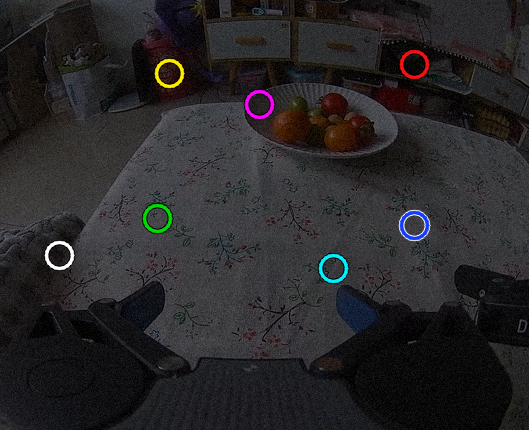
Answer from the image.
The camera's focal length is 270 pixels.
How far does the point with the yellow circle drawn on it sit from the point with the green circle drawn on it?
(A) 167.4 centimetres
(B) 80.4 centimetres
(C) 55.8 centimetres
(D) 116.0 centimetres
(D) 116.0 centimetres
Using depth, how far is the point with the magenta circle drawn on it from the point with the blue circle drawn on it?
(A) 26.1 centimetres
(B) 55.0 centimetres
(A) 26.1 centimetres
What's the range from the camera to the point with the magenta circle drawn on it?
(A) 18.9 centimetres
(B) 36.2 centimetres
(B) 36.2 centimetres
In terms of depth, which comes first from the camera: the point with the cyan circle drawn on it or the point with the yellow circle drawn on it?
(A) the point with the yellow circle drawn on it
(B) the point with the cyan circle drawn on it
(B) the point with the cyan circle drawn on it
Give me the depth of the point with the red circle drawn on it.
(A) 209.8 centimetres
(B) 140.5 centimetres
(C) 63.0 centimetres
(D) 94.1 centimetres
(D) 94.1 centimetres
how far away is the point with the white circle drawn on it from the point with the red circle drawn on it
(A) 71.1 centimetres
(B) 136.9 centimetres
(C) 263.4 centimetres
(B) 136.9 centimetres
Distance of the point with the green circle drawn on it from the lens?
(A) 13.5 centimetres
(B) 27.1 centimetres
(B) 27.1 centimetres
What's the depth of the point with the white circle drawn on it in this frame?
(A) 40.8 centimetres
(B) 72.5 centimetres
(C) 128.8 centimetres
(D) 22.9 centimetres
(D) 22.9 centimetres
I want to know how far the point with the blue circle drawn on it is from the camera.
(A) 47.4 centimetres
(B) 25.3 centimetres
(B) 25.3 centimetres
